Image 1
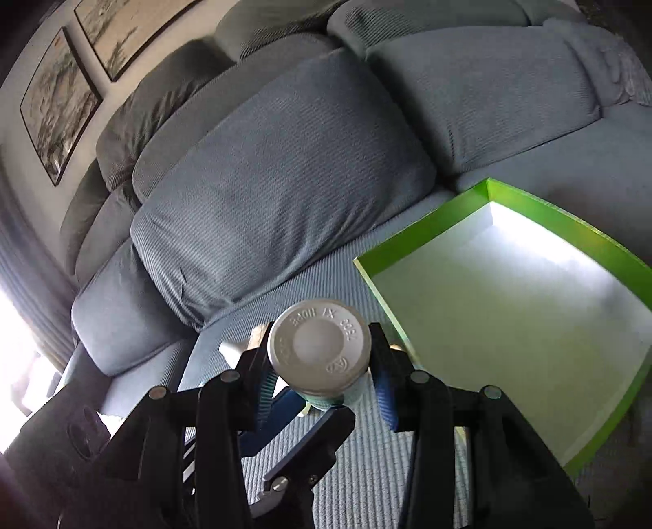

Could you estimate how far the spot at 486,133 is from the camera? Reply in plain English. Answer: Close to 37.2 cm.
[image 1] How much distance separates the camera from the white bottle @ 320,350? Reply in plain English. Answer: I'd say 9.3 cm.
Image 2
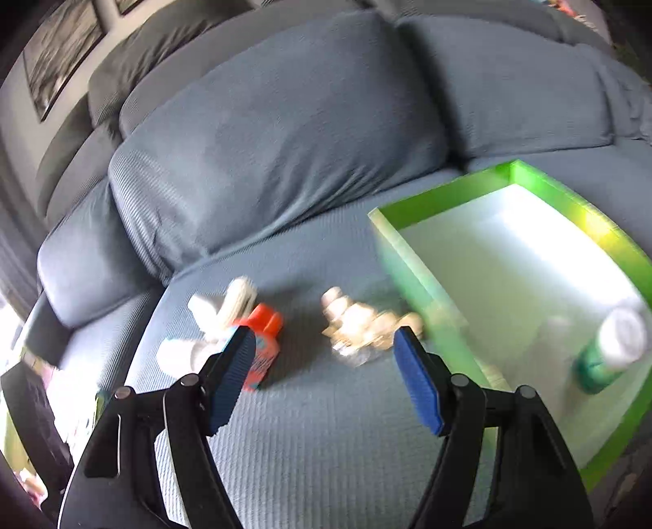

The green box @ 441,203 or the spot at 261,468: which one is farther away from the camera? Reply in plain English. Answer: The more distant is the green box @ 441,203.
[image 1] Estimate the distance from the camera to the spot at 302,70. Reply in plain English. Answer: It's 34.6 cm away.
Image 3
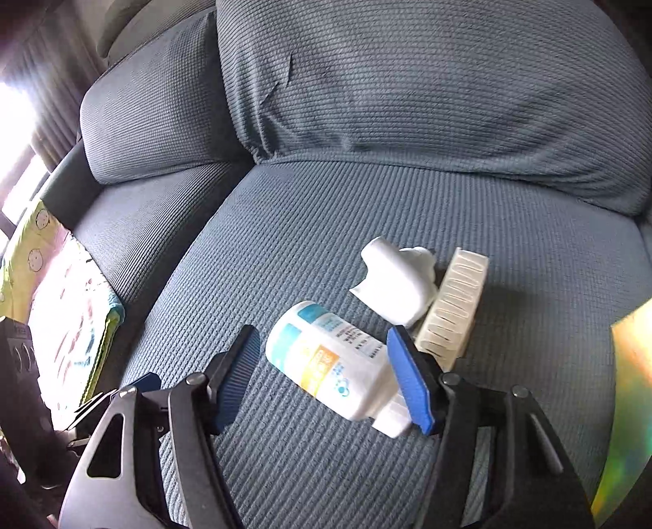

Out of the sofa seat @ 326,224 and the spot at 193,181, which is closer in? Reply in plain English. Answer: That's the sofa seat @ 326,224.
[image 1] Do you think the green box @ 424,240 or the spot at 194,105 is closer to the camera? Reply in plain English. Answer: The green box @ 424,240, it seems.
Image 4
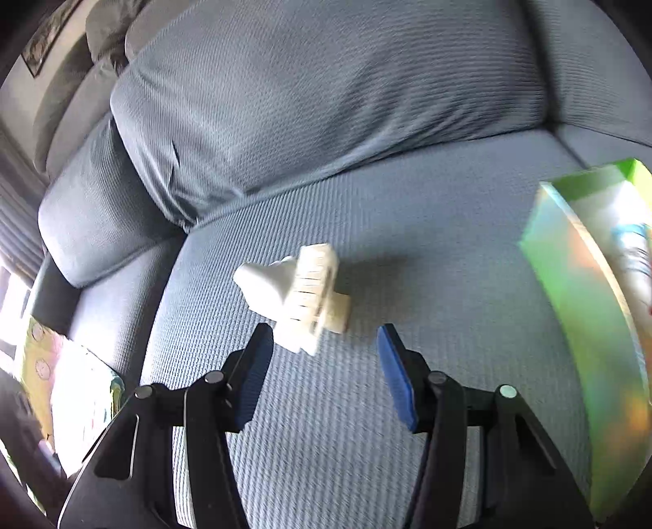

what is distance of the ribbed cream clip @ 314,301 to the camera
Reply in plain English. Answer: Around 17.5 cm.
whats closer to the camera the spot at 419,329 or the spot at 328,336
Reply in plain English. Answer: It looks like the spot at 419,329 is nearer.
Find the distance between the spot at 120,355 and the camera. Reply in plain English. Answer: 30.0 cm from the camera.
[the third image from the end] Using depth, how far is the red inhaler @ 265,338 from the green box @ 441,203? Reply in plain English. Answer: Approximately 22.4 cm.
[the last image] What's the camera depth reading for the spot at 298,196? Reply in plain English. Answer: Looks like 32.8 cm.
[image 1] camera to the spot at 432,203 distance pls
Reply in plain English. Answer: Maybe 41.2 cm.
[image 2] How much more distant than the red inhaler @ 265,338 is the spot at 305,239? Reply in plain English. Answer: It's 15.8 cm deeper.
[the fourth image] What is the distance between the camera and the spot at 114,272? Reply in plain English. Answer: It's about 47.5 cm away.
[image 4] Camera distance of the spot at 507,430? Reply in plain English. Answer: Approximately 4.7 cm.
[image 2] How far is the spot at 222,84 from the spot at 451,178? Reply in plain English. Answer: My estimate is 42.5 cm.
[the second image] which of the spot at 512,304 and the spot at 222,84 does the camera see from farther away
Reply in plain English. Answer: I think the spot at 222,84.
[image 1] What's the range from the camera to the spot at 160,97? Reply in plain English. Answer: Roughly 47.8 cm.
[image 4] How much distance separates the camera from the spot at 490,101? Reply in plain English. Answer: 20.6 cm.
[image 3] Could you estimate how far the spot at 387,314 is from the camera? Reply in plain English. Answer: I'd estimate 16.1 cm.
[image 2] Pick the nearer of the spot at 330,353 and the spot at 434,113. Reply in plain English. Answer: The spot at 330,353, it seems.
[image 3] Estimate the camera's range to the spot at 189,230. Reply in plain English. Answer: The spot at 189,230 sits about 32.7 cm away.
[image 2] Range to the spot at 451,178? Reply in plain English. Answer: Looks like 37.8 cm.
